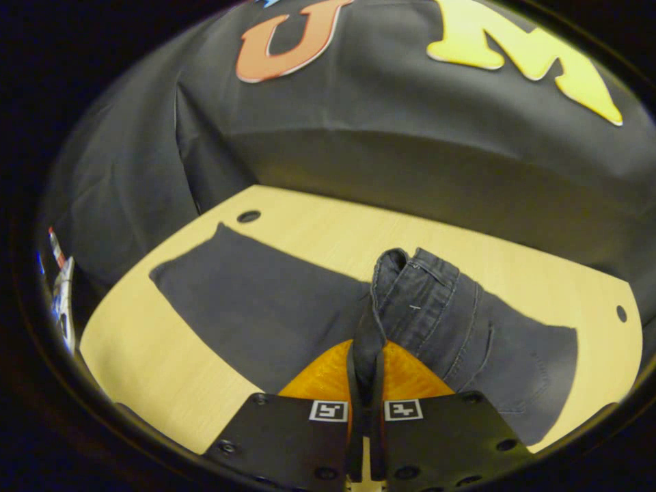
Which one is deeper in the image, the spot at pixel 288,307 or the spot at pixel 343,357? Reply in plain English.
My answer is the spot at pixel 288,307.
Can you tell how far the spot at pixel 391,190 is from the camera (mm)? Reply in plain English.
Around 377 millimeters.
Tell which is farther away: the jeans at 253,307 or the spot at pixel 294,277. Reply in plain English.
That would be the spot at pixel 294,277.
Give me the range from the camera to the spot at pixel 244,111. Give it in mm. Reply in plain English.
Approximately 367 millimeters.
